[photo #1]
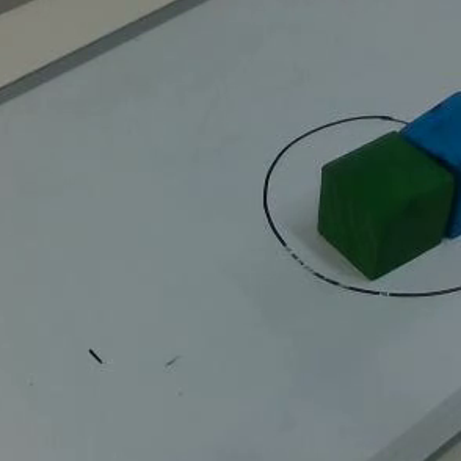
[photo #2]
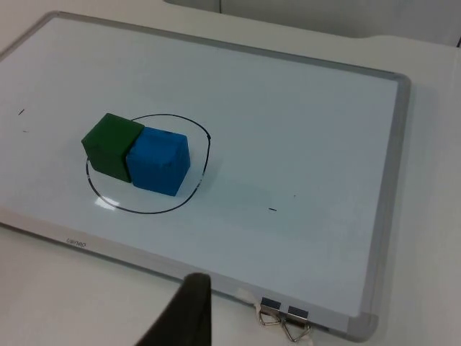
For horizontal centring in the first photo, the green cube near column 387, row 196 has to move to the left.
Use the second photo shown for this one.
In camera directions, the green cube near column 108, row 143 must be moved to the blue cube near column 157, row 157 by 0.054 m to the right, 0.016 m down and 0.016 m back.
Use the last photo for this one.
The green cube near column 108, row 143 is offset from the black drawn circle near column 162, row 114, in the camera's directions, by 0.041 m to the left, 0.048 m down and 0.107 m back.
